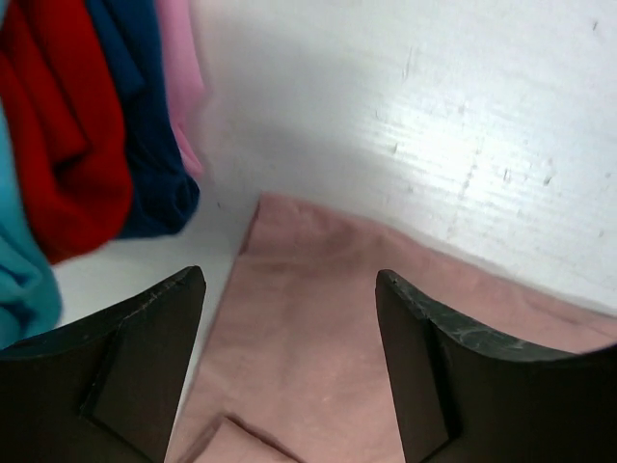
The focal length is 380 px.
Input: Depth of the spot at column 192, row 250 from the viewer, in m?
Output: 0.184 metres.
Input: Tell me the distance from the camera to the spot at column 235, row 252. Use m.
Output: 0.183 metres.
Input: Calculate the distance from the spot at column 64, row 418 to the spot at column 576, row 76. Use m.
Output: 0.198 metres.
